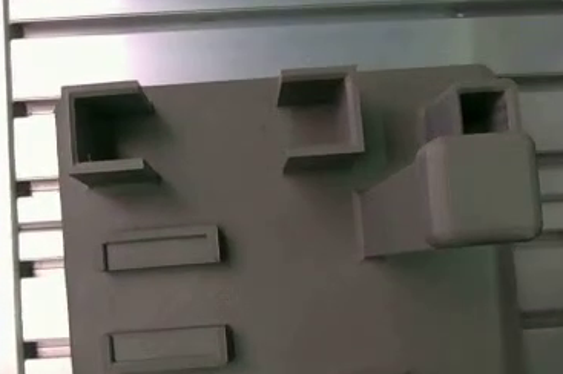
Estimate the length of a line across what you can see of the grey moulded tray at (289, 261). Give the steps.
Real size: about 21.5 cm
Opposite edges: (70, 303), (513, 279)
Size in pixels = sqrt((513 - 70)^2 + (303 - 279)^2) = 444 px
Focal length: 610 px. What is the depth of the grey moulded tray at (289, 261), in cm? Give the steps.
Depth = focal length * real size / size in pixels = 610 * 21.5 / 444 = 29.5 cm
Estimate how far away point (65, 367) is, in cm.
29.5
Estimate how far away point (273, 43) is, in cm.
30.3
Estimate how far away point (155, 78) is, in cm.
30.1
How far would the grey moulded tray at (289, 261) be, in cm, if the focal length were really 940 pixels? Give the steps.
Depth = focal length * real size / size in pixels = 940 * 21.5 / 444 = 45.5 cm
